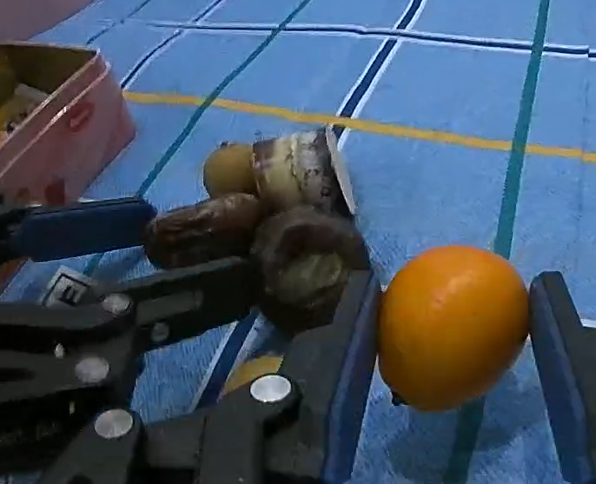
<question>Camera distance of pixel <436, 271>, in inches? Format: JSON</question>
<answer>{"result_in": 4.4}</answer>
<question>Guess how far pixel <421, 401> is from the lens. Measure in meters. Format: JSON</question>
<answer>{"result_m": 0.114}</answer>
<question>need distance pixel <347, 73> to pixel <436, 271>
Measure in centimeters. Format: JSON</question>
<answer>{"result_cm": 16.9}</answer>
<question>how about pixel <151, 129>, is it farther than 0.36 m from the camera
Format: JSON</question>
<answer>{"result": false}</answer>
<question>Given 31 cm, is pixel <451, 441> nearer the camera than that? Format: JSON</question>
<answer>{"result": true}</answer>
